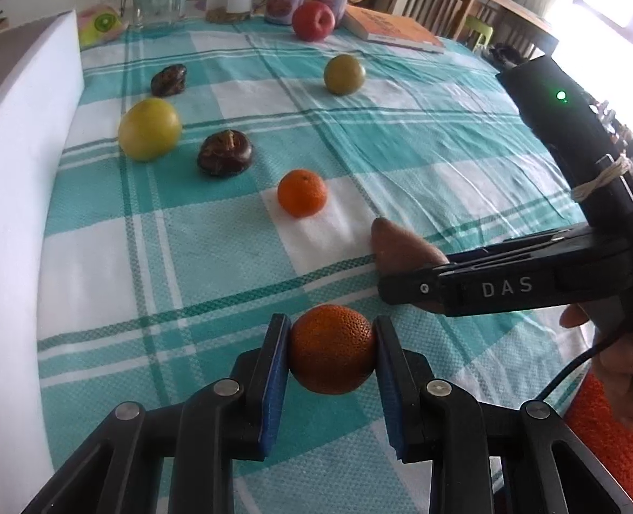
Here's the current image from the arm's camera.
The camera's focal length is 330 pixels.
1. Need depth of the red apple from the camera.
16.4 in
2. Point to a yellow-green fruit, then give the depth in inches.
<150, 129>, 8.5 in
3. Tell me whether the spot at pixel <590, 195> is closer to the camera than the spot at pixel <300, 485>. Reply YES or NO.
YES
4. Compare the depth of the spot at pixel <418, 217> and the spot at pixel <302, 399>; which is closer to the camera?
The spot at pixel <302, 399>
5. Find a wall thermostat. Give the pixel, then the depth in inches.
Not visible
